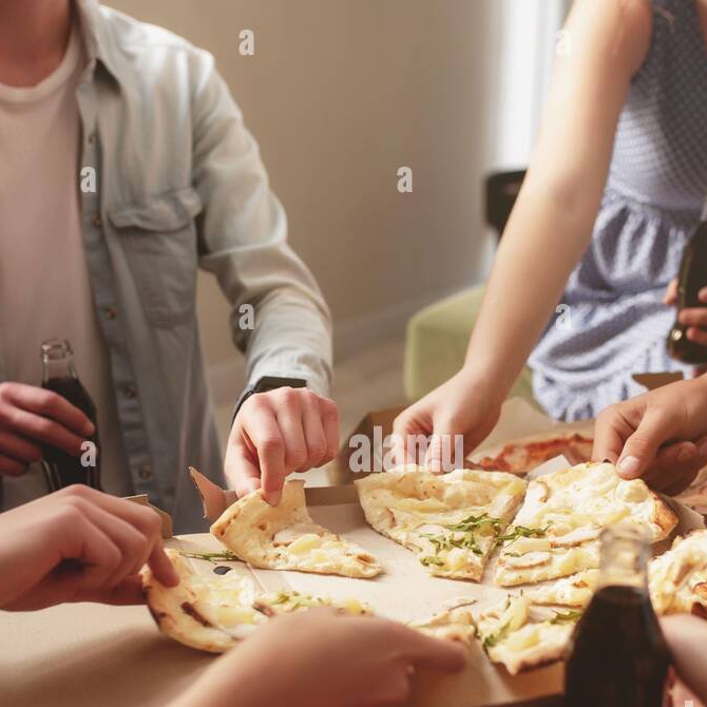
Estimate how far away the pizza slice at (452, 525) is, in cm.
134.3
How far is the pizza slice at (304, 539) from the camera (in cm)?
124.5
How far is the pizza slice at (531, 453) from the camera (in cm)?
156.4
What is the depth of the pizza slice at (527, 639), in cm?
100.7
